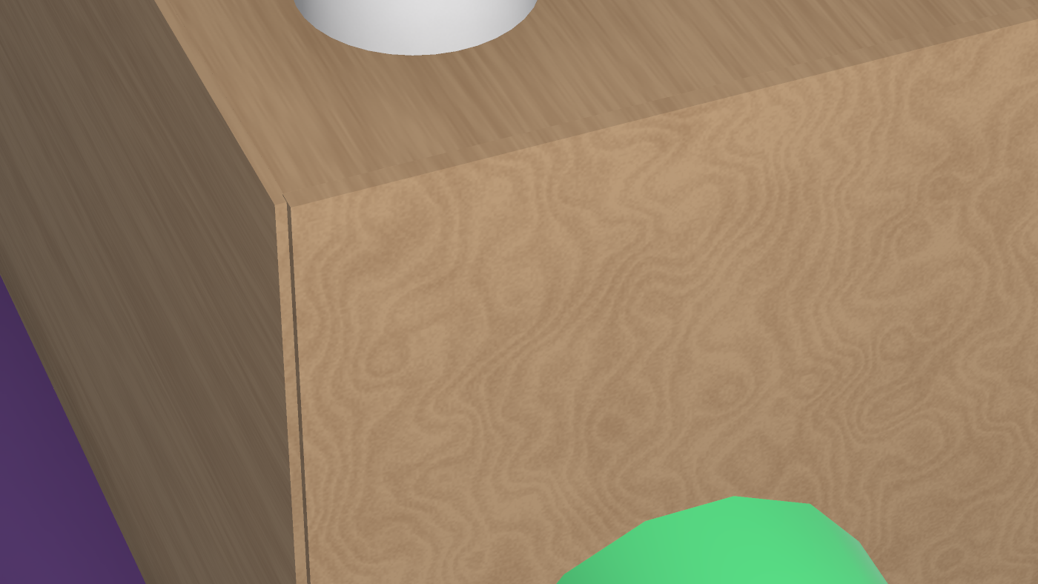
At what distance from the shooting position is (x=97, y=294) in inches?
46.88

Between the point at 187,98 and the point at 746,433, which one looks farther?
the point at 746,433

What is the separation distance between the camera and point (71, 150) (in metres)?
1.17

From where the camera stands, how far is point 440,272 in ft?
3.09

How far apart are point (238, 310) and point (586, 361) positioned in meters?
0.11

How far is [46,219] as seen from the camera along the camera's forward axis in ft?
4.10

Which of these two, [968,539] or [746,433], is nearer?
[746,433]

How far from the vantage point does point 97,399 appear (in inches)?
49.00

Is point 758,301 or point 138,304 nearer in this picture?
point 758,301

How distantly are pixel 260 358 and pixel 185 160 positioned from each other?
7.1 centimetres

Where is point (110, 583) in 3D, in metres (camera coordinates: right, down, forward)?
(-0.156, 0.111, 1.247)

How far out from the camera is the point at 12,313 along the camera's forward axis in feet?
4.49

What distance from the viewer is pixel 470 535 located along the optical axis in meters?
1.01

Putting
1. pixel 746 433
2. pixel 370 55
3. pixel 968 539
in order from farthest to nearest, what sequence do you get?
pixel 968 539
pixel 746 433
pixel 370 55

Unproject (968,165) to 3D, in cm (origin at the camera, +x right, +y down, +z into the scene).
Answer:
(13.8, -3.9, 100.3)

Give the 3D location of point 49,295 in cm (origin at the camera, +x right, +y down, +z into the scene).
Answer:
(-18.5, 0.1, 128.8)

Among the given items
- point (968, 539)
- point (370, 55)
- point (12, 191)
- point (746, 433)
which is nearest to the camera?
point (370, 55)

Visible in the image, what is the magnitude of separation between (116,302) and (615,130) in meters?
0.29

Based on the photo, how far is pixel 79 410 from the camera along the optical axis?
4.228 ft

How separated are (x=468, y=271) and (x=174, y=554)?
0.27m

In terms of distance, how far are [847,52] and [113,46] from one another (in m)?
0.25

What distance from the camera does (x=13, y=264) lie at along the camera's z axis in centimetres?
135.0

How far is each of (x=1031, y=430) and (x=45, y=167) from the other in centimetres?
38.5
